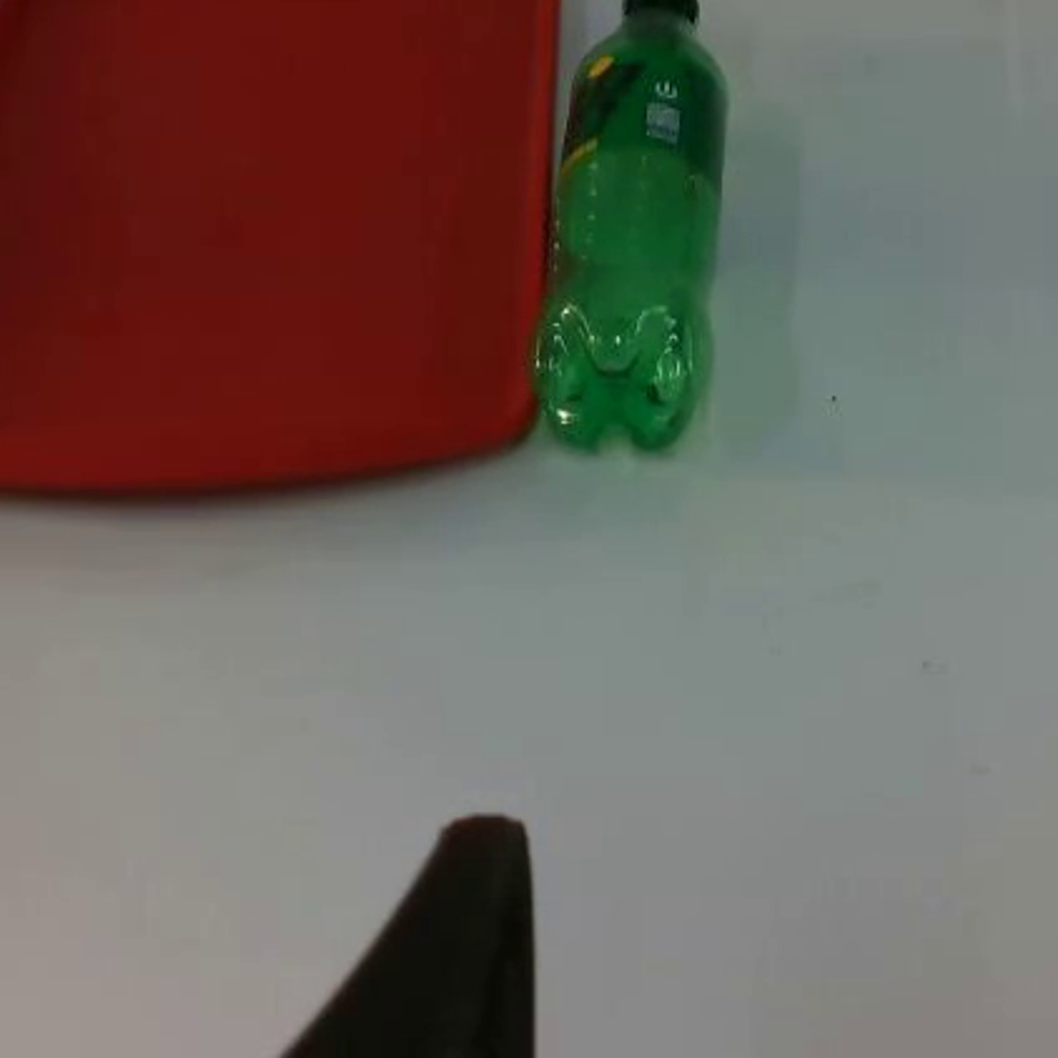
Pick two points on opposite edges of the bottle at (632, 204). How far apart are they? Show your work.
Physical size ≈ 5.6 cm
Endpoints: (557, 200), (717, 210)
Size in the image = sqrt((717 - 557)^2 + (210 - 200)^2) = 160 px
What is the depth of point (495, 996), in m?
0.09
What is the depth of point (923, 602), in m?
0.47
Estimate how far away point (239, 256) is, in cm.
59.0
